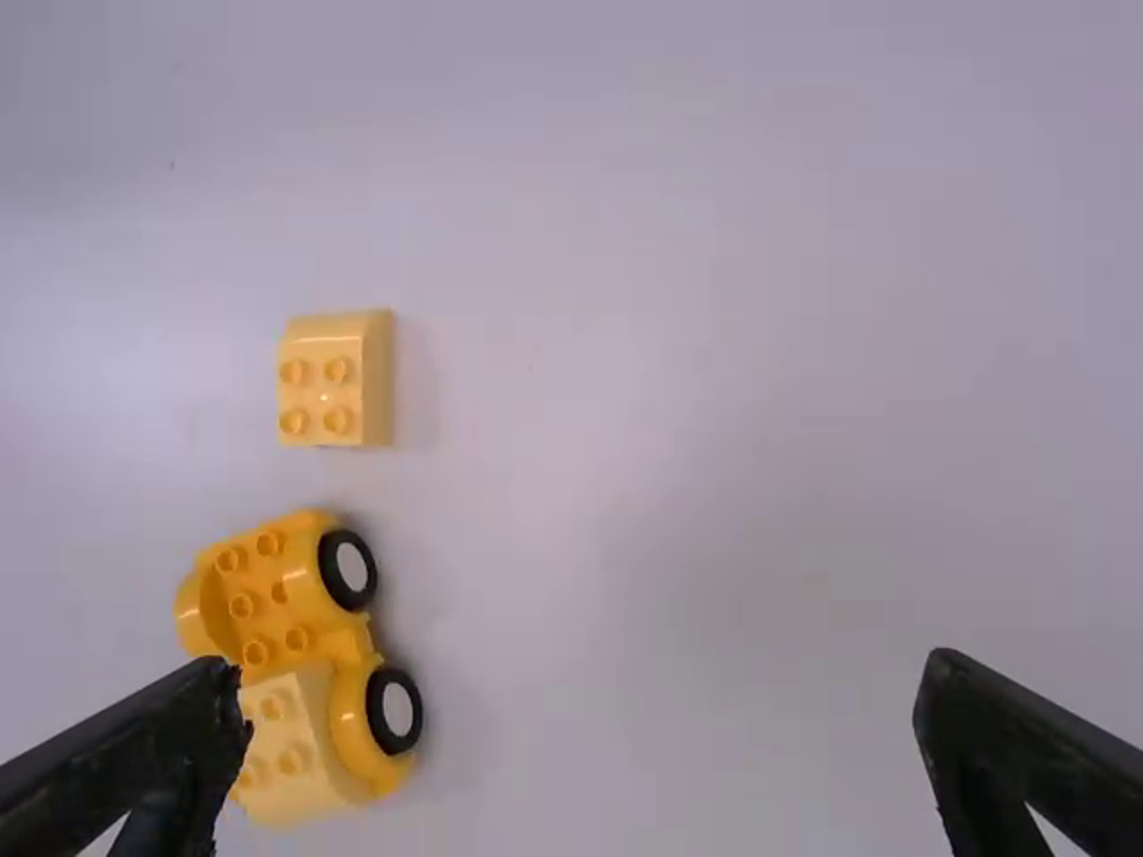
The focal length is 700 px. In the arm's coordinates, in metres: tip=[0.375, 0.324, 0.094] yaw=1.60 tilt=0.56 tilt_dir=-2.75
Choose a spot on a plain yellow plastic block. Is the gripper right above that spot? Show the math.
Plain yellow plastic block: pixel (334, 357)
Where the gripper would land: (667, 573)
Error right in the image ≈ -0.105 m
Error up in the image ≈ 0.070 m
Image right, in the arm's axes = (cos(yaw), sin(yaw)) = (cos(1.60), sin(1.60)) = (-0.029, 1.000)
Image up, in the arm's axes = (-sin(yaw), cos(yaw)) = (-1.000, -0.029)
Move = error right × image right + error up × image up = -0.105 × (-0.029, 1.000) + 0.070 × (-1.000, -0.029) = (-0.067, -0.107) m
Target = tip + move = (0.375, 0.324) + (-0.067, -0.107) = (0.308, 0.217) m
Length of the move = √((-0.067)² + (-0.107)²) = 0.126 m
Lined up (within 0.02 m)? 0.126 ≥ 0.02, so no
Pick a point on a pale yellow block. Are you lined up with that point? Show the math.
Pale yellow block: pixel (295, 777)
Where the gripper would land: (667, 573)
Error right in the image ≈ -0.108 m
Error up in the image ≈ -0.059 m
Image right, in the arm's axes = (cos(yaw), sin(yaw)) = (cos(1.60), sin(1.60)) = (-0.029, 1.000)
Image up, in the arm's axes = (-sin(yaw), cos(yaw)) = (-1.000, -0.029)
Move = error right × image right + error up × image up = -0.108 × (-0.029, 1.000) + (-0.059) × (-1.000, -0.029) = (0.062, -0.106) m
Target = tip + move = (0.375, 0.324) + (0.062, -0.106) = (0.437, 0.218) m
Length of the move = √(0.062² + (-0.106)²) = 0.123 m
Lined up (within 0.02 m)? 0.123 ≥ 0.02, so no
